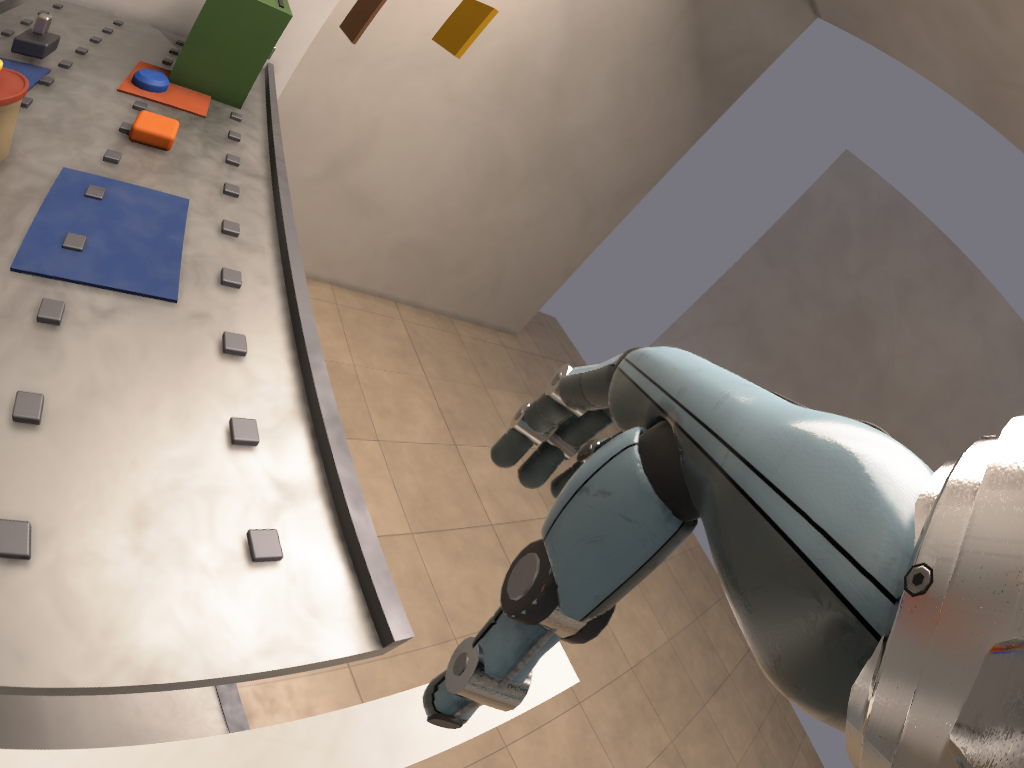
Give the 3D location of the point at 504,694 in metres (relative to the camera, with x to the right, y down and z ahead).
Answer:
(-0.002, 0.086, 0.117)

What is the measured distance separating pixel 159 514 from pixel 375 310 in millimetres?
2255

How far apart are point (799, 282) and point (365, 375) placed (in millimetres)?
3556

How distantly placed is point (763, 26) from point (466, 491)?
2.920m

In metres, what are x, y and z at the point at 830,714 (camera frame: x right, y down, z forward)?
(0.044, 0.045, 0.046)

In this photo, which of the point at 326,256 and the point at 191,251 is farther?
the point at 326,256

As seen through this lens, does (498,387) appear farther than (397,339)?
Yes

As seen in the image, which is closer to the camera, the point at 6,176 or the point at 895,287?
the point at 6,176

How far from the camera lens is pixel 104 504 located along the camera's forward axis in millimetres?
240

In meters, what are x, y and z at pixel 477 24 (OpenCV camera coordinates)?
(-0.042, -0.442, 0.487)

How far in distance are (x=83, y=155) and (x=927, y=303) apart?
14.865 feet

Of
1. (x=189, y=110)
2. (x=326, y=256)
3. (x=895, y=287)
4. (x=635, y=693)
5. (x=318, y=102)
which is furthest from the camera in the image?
(x=895, y=287)

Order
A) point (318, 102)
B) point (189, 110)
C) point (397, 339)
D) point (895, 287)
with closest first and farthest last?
point (189, 110) → point (318, 102) → point (397, 339) → point (895, 287)

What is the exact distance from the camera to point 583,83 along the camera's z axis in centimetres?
197.4

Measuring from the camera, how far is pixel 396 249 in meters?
2.330

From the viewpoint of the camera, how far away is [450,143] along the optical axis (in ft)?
6.501

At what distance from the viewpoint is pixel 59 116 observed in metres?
0.394

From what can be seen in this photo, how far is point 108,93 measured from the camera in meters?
0.499

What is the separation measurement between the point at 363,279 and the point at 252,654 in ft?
7.627

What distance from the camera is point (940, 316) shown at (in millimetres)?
2748

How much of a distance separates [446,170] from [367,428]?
1.211 meters

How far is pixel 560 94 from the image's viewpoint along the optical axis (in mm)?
1983

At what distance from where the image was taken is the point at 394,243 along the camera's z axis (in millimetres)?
2295
